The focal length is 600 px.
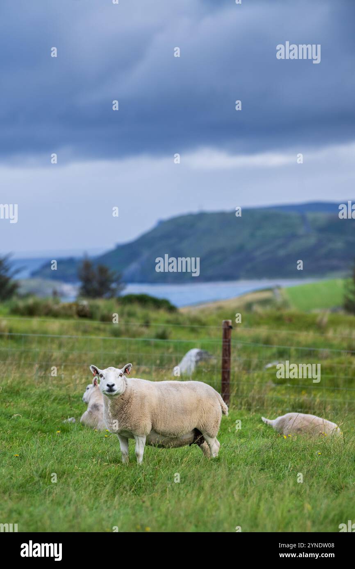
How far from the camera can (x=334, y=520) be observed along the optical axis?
552 cm

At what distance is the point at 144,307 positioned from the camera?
29.8 m

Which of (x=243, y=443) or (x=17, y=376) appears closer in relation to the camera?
(x=243, y=443)

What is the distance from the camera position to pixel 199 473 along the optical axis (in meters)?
6.57

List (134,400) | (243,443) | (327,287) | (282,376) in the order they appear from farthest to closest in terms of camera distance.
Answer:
(327,287), (282,376), (243,443), (134,400)

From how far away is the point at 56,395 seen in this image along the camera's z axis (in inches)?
411

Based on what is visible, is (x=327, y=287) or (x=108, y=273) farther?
(x=327, y=287)

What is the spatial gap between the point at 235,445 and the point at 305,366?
6.69 meters

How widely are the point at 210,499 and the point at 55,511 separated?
1467 mm

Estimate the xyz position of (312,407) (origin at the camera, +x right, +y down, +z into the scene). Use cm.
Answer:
(271, 246, 1198)

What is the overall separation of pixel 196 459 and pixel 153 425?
67 cm

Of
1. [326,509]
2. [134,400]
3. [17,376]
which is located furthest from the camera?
[17,376]

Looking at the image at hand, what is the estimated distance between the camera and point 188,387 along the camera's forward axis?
24.6 ft

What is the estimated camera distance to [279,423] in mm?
9648

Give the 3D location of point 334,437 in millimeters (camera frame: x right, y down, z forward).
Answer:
(2247, 2200, 8578)

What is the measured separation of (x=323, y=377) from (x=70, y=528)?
12.4m

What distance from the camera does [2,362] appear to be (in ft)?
41.6

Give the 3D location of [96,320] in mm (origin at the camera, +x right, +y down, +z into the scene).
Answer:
(-3197, 1440, 23766)

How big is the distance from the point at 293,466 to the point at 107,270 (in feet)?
126

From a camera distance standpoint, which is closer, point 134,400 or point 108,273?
point 134,400

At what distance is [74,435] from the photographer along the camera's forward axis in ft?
27.0

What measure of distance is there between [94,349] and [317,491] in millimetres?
11599
